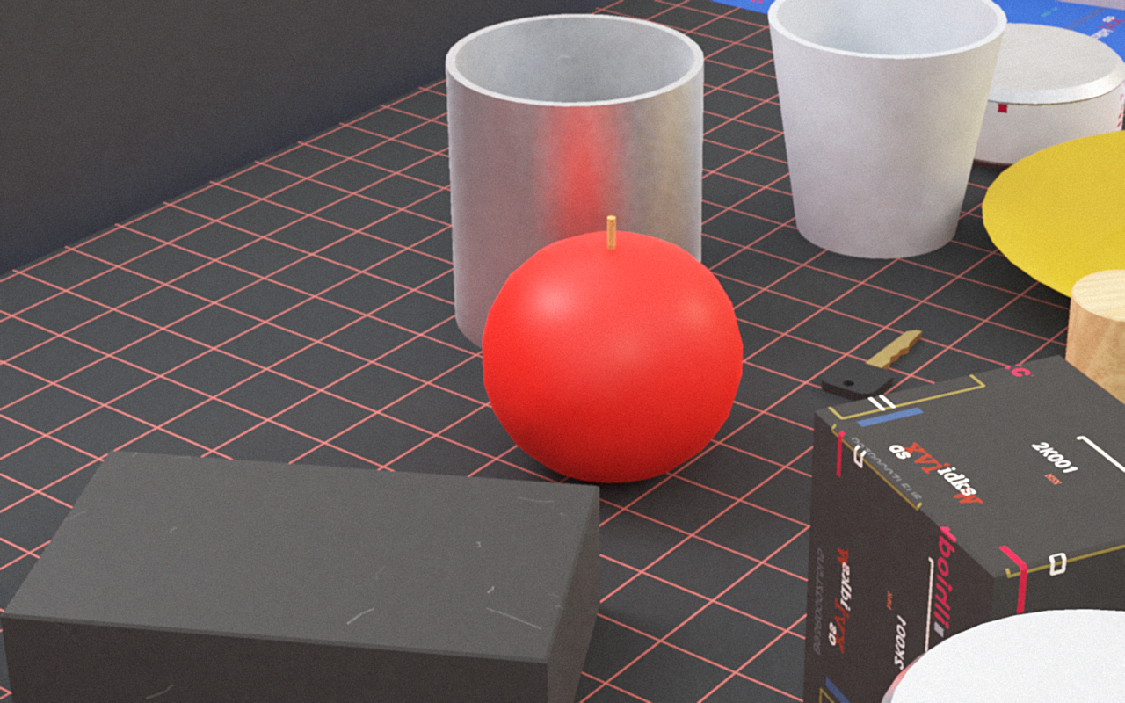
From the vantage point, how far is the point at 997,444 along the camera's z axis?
539 mm

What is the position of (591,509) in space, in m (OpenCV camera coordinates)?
(0.008, 0.044, 0.671)

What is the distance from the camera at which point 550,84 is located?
34.33 inches

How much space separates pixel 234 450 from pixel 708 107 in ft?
1.103

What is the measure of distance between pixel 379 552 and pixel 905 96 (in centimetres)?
30.9

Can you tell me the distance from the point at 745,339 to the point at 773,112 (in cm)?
21.3

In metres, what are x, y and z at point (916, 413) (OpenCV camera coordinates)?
(0.081, 0.014, 0.552)

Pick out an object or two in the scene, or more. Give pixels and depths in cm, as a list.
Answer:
- key (869, 373): 81.8 cm
- mug (568, 149): 79.3 cm

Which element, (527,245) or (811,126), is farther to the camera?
(811,126)

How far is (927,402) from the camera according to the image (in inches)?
21.92

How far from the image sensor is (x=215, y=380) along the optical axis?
2.711ft

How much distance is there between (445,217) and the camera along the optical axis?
94.3cm

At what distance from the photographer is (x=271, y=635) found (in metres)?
0.617

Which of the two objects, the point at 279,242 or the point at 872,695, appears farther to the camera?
the point at 279,242

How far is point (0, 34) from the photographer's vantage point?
90.5 cm

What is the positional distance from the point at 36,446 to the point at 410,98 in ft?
1.047

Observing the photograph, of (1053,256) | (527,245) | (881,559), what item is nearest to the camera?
(881,559)

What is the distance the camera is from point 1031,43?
3.298 feet
